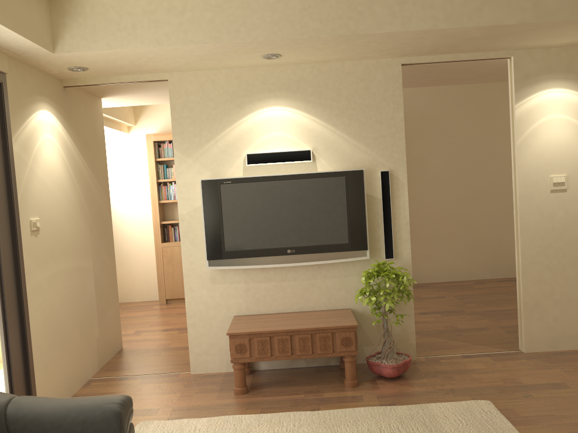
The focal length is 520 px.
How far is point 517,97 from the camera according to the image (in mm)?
4386

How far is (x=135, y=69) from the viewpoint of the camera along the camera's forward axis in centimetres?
420

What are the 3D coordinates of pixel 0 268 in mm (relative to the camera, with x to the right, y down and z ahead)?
(-1864, 334, 3378)

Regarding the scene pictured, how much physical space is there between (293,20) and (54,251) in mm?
2521

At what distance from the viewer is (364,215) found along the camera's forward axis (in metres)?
4.34

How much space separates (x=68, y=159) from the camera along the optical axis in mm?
4450

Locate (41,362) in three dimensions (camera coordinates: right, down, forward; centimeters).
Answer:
(-178, 106, 376)

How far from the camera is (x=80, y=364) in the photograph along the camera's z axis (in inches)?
174

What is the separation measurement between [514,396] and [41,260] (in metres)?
3.56

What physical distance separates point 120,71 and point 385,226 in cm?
254

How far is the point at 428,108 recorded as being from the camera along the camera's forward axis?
7.60m

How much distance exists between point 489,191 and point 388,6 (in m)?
4.81

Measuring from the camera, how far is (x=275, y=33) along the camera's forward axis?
3.59 metres

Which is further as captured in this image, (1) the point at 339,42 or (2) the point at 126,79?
(2) the point at 126,79

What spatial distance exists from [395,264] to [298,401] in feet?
4.66

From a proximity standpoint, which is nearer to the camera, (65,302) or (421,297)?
(65,302)

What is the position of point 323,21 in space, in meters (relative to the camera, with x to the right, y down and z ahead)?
(0.24, -1.34, 3.58)

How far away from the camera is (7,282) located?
11.3 ft

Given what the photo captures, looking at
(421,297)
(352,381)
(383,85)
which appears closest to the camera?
(352,381)

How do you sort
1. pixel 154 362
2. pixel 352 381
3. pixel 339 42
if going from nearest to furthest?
pixel 339 42 < pixel 352 381 < pixel 154 362

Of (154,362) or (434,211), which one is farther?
(434,211)

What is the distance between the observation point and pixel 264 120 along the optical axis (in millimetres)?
4405

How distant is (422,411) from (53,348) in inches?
108
